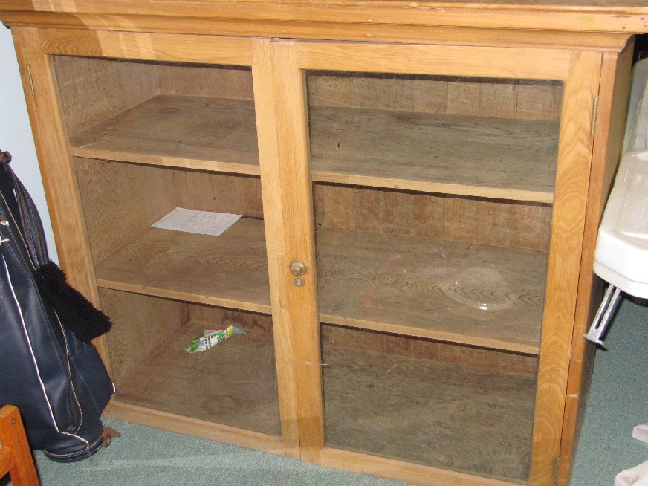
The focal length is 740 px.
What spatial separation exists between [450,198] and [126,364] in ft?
3.33

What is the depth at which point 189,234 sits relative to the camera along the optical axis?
2037 millimetres

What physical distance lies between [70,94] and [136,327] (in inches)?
28.2

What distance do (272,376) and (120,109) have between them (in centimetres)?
81

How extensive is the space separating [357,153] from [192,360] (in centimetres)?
96

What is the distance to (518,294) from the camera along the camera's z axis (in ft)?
5.32

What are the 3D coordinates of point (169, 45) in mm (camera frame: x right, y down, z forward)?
(-311, -396, 1487)

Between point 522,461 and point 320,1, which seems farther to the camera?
point 522,461

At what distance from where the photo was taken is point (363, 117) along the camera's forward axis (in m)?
1.51

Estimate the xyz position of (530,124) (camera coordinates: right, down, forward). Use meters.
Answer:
(0.38, -0.22, 1.37)

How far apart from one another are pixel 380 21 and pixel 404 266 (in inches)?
27.4

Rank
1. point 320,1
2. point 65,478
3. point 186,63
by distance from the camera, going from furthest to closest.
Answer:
point 65,478, point 186,63, point 320,1

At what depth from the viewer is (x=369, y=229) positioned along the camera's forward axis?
1937 mm

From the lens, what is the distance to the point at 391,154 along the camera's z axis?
1.54m

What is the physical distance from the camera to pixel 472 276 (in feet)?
5.70

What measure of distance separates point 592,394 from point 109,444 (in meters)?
1.32

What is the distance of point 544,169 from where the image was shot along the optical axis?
138 cm

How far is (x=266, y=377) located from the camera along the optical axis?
80.7 inches

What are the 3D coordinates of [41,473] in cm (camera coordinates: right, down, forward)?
(-71, 58, 186)

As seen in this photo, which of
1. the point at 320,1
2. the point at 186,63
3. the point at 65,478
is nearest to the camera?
the point at 320,1

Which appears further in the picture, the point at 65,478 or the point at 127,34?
the point at 65,478

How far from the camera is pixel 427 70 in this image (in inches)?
52.6

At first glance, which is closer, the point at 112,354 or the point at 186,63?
the point at 186,63
